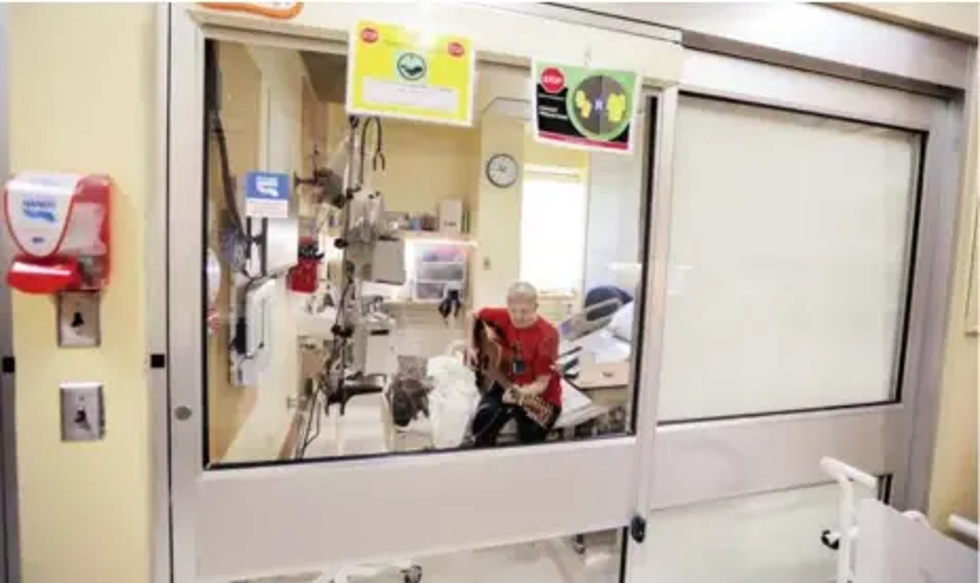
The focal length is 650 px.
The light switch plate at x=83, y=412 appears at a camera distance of 1.2 m.
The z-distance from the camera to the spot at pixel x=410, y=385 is 1.6 m.
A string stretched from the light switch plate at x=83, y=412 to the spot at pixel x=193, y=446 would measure 0.2 m.
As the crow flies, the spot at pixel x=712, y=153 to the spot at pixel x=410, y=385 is 1.0 m.
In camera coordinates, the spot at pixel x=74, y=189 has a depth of 1.1 m.
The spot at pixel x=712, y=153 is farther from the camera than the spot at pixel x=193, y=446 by 0.4 m.
